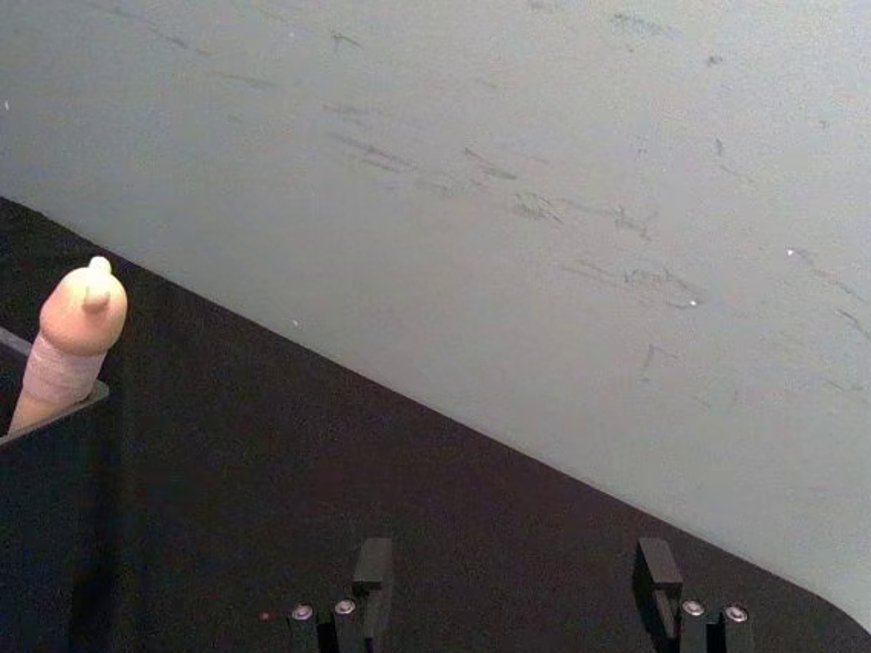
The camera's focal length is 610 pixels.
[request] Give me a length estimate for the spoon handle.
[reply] Around 0.048 m.
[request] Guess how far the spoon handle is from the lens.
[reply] Around 0.142 m.
